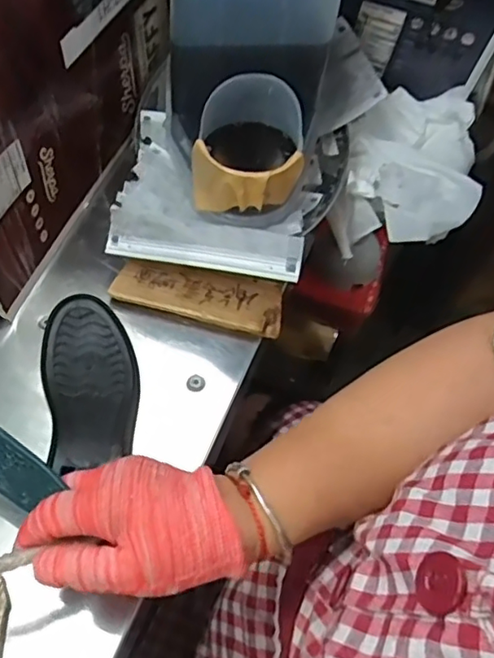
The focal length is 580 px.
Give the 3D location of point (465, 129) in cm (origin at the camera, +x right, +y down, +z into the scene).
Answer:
(22.2, -20.9, 63.8)

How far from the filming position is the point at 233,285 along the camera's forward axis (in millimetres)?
528

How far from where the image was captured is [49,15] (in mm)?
428

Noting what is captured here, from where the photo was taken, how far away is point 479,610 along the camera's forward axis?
0.23 meters

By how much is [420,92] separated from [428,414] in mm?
437

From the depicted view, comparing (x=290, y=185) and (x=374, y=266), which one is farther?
(x=374, y=266)

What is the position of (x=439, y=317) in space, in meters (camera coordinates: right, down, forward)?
(0.366, -0.024, 1.196)

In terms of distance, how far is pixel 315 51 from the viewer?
0.49 m

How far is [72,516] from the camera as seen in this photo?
0.31 metres

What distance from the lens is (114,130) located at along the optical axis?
611 millimetres

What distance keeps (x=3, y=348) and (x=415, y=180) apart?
0.42 metres

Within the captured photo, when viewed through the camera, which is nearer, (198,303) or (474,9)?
(198,303)

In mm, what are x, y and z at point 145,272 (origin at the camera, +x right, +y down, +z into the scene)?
(-96, -53, 526)

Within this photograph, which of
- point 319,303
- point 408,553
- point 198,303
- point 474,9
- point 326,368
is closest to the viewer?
point 408,553

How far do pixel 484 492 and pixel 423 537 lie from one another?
34 mm

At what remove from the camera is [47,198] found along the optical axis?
1.677 ft

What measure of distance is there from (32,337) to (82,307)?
0.172 feet

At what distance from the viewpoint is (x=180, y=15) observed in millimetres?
451

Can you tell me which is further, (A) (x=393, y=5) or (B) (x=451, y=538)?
(A) (x=393, y=5)

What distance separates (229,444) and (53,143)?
0.35 meters

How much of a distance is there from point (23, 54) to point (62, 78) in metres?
0.06

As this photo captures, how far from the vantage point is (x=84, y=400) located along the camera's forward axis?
45.5 centimetres

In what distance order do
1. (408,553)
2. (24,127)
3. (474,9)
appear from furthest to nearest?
(474,9) > (24,127) > (408,553)
